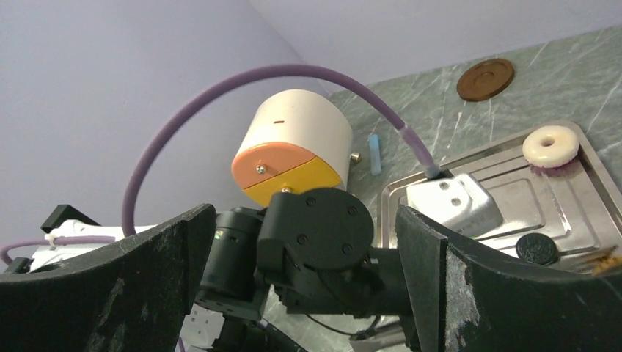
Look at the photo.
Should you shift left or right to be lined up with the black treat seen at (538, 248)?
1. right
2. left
1.
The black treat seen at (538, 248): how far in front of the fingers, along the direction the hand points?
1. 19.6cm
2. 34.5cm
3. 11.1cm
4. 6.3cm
3.
